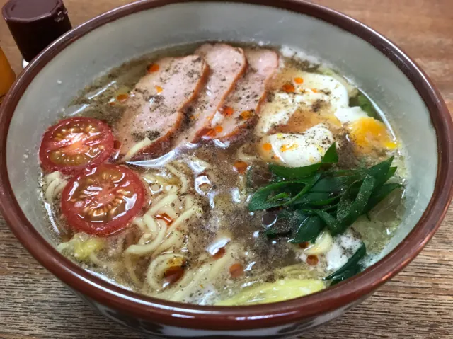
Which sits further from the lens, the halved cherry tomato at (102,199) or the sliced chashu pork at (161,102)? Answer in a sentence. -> Of the pair the sliced chashu pork at (161,102) and the halved cherry tomato at (102,199), the one farther out is the sliced chashu pork.
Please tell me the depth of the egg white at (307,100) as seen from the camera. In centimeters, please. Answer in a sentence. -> In this image, the depth of the egg white at (307,100) is roughly 31.9 centimetres.
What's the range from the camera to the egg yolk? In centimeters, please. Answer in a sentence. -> The distance between the lens and the egg yolk is 30.5 centimetres.
